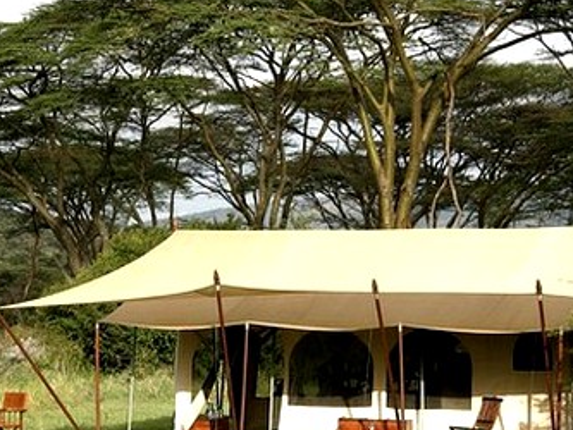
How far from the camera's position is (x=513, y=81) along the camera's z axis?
42.2 m

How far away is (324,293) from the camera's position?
2071 centimetres

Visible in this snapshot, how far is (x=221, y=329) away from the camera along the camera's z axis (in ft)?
63.3

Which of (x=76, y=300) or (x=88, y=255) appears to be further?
(x=88, y=255)

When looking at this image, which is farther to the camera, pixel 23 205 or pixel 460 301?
pixel 23 205

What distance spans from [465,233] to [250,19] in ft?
36.1

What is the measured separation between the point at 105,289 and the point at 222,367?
1947 millimetres

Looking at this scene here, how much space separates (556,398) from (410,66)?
15.1 metres

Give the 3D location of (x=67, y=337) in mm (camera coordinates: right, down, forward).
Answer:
(-3530, 1987, 31723)

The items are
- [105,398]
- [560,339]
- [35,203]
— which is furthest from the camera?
[35,203]

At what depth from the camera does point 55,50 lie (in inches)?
1509

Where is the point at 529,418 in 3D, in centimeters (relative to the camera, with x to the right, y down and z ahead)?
(245, 206, 1993)

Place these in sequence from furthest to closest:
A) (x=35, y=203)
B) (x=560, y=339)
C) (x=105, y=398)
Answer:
(x=35, y=203), (x=105, y=398), (x=560, y=339)

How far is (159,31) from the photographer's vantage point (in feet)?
109

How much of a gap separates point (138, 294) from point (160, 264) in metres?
1.81

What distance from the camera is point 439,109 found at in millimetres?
34247

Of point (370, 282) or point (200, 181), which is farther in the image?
point (200, 181)

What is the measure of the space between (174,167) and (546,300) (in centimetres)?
2552

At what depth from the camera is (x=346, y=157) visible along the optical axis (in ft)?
147

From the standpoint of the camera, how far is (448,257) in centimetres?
2087

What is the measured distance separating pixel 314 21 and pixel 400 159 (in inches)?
393

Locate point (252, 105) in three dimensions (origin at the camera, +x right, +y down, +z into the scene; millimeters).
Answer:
(-697, -2212, 39752)

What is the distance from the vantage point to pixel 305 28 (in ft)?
107
